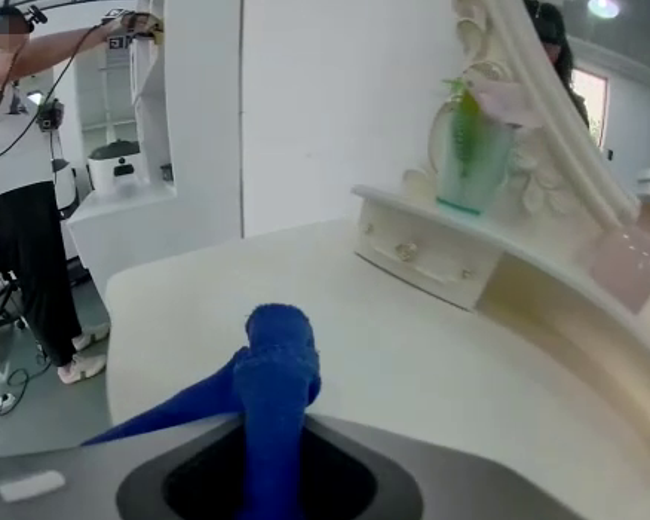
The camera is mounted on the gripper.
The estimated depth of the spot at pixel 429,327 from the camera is 0.203 m.
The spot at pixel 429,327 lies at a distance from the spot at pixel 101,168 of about 2.202 m.
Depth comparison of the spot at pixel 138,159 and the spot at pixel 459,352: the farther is the spot at pixel 138,159.
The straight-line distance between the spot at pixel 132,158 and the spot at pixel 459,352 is 2.191 m.
